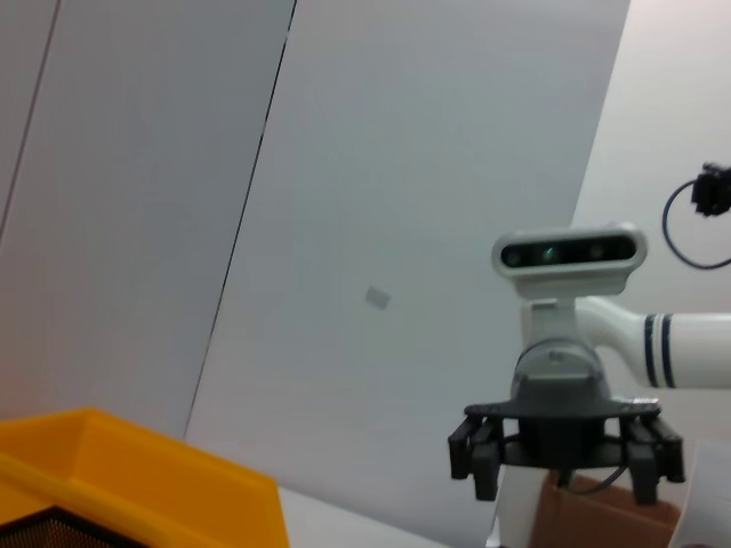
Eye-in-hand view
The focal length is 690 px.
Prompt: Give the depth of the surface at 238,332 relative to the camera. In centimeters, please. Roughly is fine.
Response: Around 88 cm

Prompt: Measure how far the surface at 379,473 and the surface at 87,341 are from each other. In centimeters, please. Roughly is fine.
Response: Around 40 cm

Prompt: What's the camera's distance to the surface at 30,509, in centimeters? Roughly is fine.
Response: Around 45 cm

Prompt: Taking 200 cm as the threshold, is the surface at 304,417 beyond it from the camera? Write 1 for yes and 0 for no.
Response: 0

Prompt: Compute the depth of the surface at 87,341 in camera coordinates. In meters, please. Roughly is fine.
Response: Around 0.63 m

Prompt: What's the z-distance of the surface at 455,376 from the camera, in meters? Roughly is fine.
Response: Around 0.84 m

